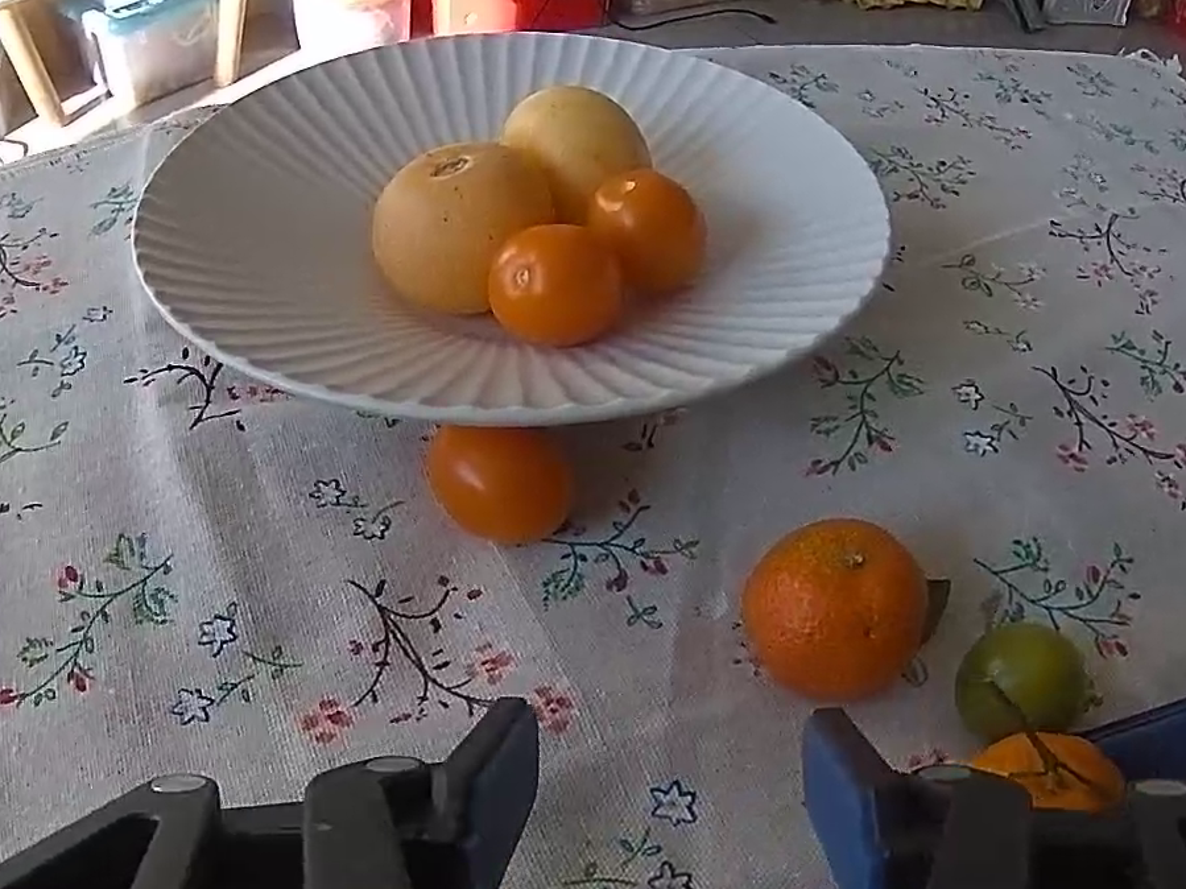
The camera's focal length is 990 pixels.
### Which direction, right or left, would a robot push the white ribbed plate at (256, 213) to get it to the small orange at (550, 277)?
Right.

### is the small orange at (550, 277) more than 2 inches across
No.

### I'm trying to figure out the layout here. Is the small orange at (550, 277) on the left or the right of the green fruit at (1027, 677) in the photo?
Left.

